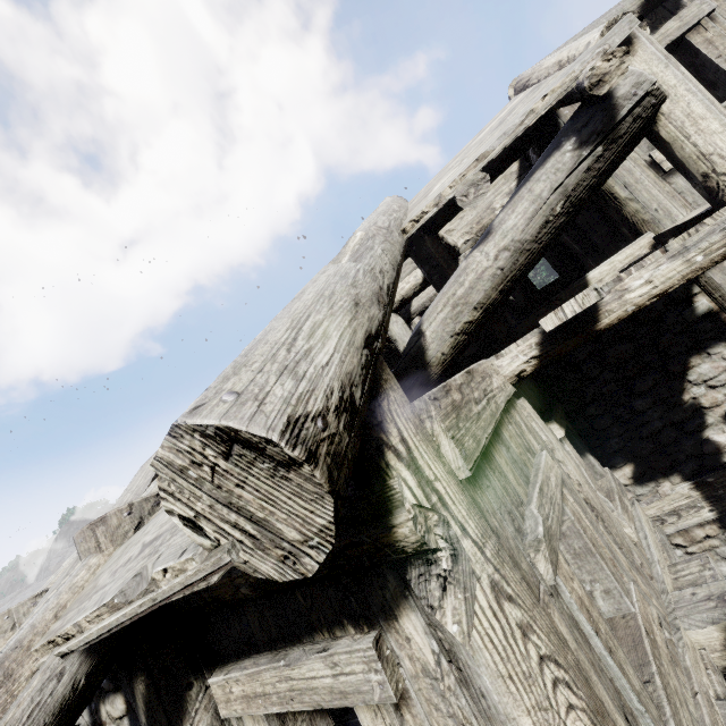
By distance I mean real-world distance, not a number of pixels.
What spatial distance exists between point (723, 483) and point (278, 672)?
18.3ft

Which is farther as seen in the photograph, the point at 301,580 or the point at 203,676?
the point at 203,676

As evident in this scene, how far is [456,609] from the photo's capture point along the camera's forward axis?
1.40m

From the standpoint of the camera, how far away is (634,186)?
4605 millimetres

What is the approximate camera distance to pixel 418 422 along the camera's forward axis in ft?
5.39

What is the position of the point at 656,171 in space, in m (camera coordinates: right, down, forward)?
(3.77, -2.46, 4.67)

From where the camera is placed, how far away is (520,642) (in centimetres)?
135

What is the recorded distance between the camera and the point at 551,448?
3.44 meters

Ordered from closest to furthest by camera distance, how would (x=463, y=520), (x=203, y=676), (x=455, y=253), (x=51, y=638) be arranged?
(x=463, y=520)
(x=51, y=638)
(x=203, y=676)
(x=455, y=253)

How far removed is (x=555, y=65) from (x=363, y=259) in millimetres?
3486

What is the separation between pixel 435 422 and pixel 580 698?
1.13 m

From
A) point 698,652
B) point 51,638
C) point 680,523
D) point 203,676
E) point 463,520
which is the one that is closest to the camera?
point 463,520

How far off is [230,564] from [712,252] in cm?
373

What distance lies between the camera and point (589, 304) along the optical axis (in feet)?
9.25

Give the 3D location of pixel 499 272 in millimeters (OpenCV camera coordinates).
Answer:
(1272, -839, 3379)

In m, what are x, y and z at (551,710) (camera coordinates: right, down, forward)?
(0.67, 1.23, 1.29)

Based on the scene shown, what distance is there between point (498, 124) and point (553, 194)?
173cm

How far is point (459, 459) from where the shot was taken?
168 cm

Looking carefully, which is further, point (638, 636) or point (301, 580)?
point (638, 636)

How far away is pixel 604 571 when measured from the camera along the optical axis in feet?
8.54

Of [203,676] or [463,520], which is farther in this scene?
[203,676]

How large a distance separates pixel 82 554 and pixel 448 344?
3.35 metres

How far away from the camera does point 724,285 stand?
4344mm
